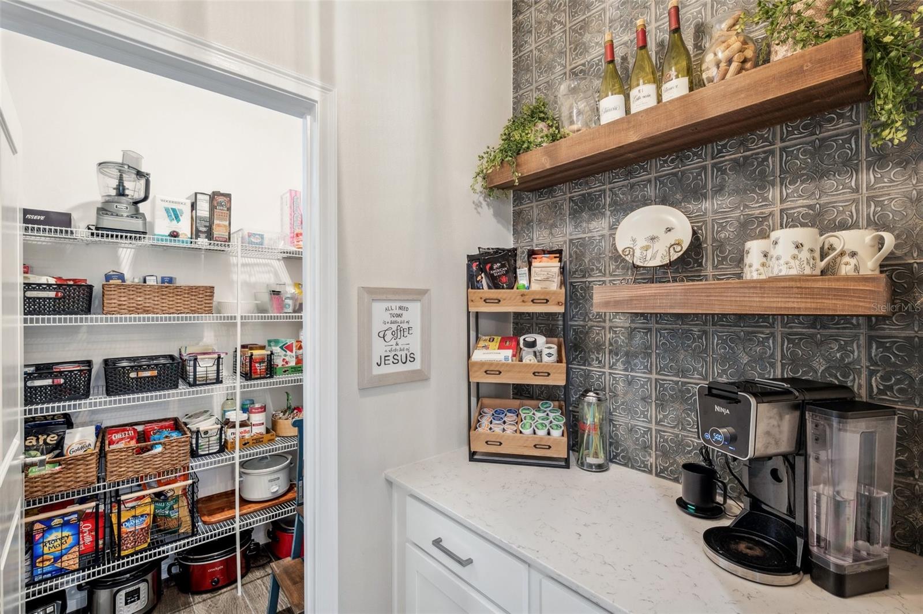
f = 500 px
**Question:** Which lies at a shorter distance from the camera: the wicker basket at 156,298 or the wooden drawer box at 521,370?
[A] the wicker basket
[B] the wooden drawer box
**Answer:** [B]

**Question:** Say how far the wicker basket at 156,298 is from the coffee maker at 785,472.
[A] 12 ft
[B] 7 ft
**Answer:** [B]

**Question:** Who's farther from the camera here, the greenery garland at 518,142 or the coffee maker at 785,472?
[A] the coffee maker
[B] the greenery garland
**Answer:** [B]

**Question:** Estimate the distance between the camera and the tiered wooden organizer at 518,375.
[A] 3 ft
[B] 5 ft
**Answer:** [B]

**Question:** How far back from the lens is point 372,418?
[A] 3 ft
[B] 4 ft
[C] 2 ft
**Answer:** [B]

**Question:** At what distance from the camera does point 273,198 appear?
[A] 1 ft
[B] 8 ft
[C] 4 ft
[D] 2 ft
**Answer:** [B]

